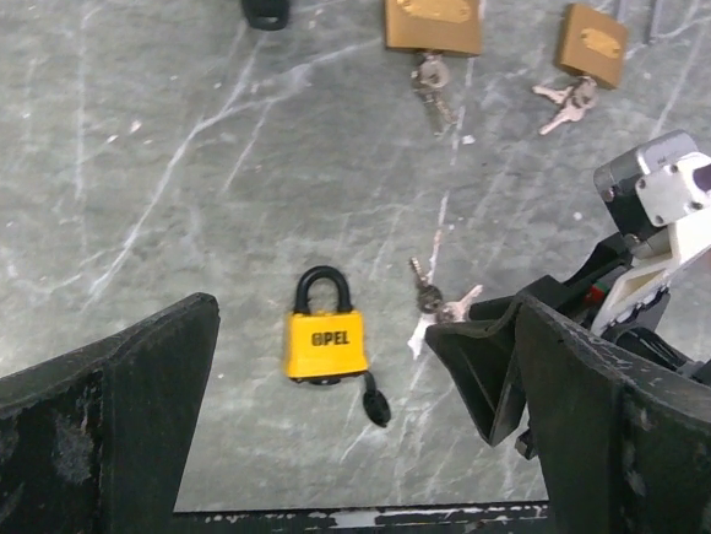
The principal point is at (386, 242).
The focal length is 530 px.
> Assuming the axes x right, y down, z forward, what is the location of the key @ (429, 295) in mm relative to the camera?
(28, 35, 357)
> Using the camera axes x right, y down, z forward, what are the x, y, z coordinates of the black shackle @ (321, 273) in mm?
(-39, 18, 313)
